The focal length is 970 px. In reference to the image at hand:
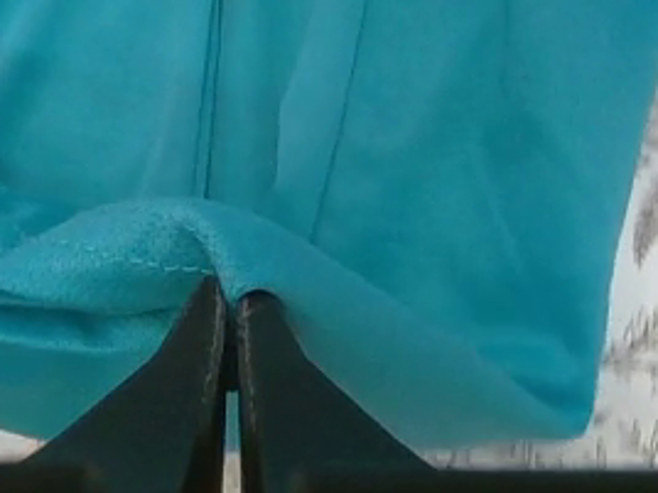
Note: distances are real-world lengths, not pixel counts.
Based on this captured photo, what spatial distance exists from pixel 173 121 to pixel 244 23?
0.118 feet

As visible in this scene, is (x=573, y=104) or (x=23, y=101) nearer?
(x=573, y=104)

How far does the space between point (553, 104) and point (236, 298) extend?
15.0 centimetres

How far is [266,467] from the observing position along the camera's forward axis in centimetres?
8.0

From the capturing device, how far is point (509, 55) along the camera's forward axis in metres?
0.262

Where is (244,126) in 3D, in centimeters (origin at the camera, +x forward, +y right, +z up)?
(28.0, -2.5, 3.5)

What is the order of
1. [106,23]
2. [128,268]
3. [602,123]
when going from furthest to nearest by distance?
[106,23], [602,123], [128,268]

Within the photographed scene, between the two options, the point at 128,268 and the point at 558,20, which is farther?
the point at 558,20

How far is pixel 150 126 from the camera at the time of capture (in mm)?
287

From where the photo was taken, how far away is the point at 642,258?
260mm

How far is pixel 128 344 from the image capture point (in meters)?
0.183

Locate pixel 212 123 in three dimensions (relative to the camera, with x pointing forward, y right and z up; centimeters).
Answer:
(28.1, -3.5, 3.6)

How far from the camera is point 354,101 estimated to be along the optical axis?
0.887 ft

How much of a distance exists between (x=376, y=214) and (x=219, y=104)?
57 millimetres

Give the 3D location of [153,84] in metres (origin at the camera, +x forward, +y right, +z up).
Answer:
(0.287, -0.053, 0.049)

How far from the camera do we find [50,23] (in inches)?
11.68

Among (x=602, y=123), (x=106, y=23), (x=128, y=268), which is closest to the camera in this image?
(x=128, y=268)

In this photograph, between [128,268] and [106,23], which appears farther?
[106,23]

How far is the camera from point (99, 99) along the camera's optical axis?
0.294 metres

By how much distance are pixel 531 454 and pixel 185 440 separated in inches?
7.73

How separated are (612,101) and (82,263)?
0.488ft

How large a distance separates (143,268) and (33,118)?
14.7 cm

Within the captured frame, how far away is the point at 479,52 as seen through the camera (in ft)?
0.864
